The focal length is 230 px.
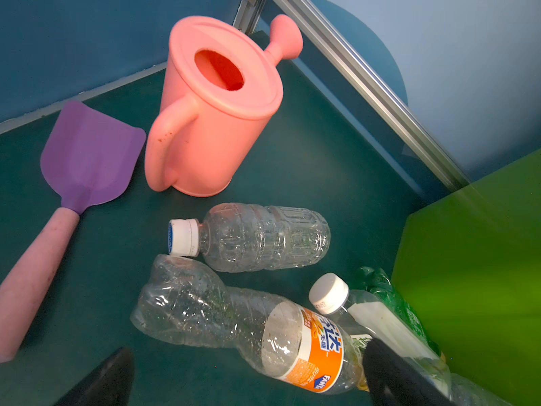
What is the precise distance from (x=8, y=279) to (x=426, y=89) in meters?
0.58

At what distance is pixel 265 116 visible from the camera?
182 mm

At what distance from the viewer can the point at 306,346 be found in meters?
0.18

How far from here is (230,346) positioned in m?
0.17

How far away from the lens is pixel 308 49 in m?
0.47

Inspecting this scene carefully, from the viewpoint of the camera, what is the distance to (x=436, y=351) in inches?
12.05

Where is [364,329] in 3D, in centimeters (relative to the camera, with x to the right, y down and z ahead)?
(9.0, 11.5, 22.5)

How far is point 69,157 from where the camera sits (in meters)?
0.18

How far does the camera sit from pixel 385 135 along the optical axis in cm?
49.6

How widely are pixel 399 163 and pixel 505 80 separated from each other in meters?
0.17

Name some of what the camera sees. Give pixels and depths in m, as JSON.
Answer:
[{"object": "orange-label bottle", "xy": [304, 347], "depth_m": 0.177}]

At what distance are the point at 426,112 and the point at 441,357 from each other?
1.221 ft

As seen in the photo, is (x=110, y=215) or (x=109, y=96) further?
(x=109, y=96)

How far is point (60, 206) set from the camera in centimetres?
17.2

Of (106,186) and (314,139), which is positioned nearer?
(106,186)

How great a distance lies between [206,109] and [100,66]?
205 millimetres

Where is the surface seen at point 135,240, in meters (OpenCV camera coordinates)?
(-0.124, 0.032, 0.194)

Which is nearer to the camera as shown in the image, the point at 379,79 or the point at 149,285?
the point at 149,285
